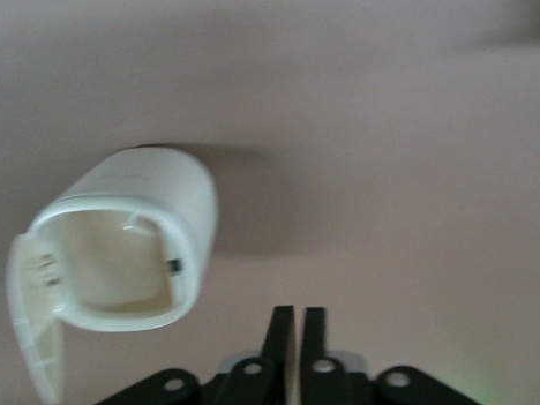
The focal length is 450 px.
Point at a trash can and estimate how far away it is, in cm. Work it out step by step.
Location: (94, 272)
Edge pixels: (62, 195), (154, 327)
Size in pixels = √((154 - 62)² + (327 - 195)²) = 161 px
Physical size ≈ 13.9 cm
Depth = focal length · physical size / size in pixels = 450 · 13.9 / 161 = 38.9 cm
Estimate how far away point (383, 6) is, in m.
0.42
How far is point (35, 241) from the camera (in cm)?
34.7
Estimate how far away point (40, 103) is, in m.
0.44
